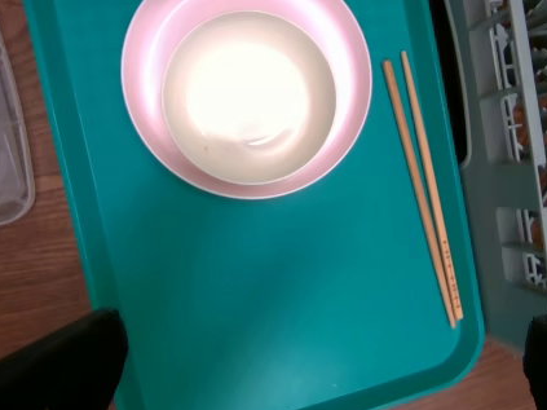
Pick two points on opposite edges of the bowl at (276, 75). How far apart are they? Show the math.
Physical size ≈ 18.7 cm
Opposite edges: (122, 75), (371, 75)
Size in the image = 371 − 122 = 249 px
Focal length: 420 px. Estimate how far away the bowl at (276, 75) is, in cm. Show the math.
Depth = focal length × physical size ÷ size in the image = 420 × 18.7 ÷ 249 = 31.5 cm
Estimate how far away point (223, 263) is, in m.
0.335
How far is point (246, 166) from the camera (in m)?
0.330
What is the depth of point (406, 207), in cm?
36.5
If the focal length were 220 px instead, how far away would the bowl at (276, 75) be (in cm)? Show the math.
Depth = focal length × physical size ÷ size in the image = 220 × 18.7 ÷ 249 = 16.5 cm
